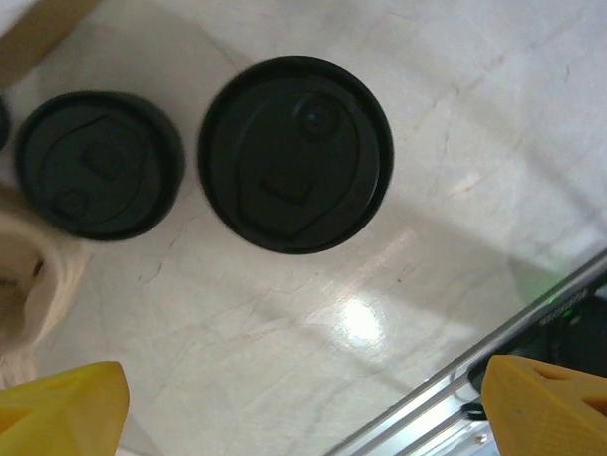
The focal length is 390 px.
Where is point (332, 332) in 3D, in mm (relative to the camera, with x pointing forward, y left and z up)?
(330, -24, -89)

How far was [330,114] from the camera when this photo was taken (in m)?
0.161

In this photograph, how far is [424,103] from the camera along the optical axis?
0.274 m

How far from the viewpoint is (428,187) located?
0.293 m

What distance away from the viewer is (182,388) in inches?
13.64

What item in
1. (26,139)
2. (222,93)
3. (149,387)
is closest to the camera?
(222,93)

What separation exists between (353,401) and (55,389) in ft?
1.051

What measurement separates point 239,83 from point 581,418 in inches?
5.87

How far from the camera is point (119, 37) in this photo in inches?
10.14

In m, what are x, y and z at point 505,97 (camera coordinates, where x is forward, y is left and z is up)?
(0.274, -0.141, 0.091)

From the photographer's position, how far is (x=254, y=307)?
32.2 cm

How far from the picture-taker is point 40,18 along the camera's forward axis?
8.64 inches

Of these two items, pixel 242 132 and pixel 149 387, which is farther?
pixel 149 387

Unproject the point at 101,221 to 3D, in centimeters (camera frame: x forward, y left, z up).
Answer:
(22.3, 11.7, 0.4)

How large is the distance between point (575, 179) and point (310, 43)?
0.717ft

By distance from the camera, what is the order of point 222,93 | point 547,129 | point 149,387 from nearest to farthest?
point 222,93
point 547,129
point 149,387

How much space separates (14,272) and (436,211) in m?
0.313

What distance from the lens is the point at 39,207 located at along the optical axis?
0.215 metres

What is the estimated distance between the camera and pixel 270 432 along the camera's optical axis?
0.363 m

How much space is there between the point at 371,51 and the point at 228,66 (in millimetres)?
96

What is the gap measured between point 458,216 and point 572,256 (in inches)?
4.00

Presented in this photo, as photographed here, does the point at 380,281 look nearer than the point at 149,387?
Yes
